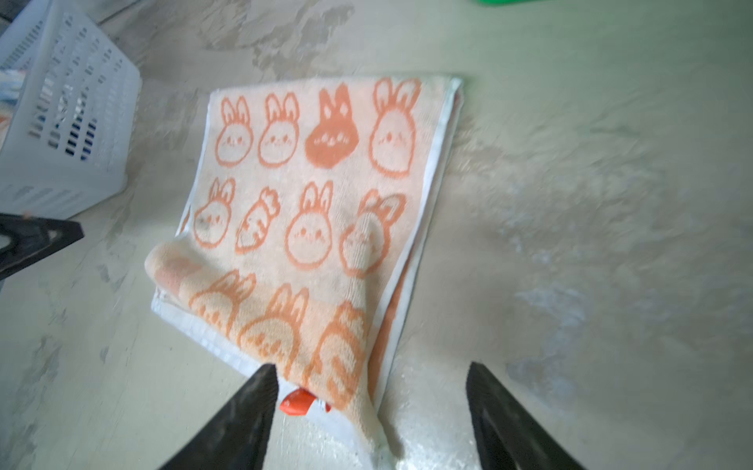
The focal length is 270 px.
### Reading the photo right to left like a line of Arabic text, do you come to the white basket at (64, 154) before or after the photo's centre?
After.

### One statement says the white basket at (64, 154) is right of the image centre; another says it is left. Which should be rejected, the first or the second?
The first.

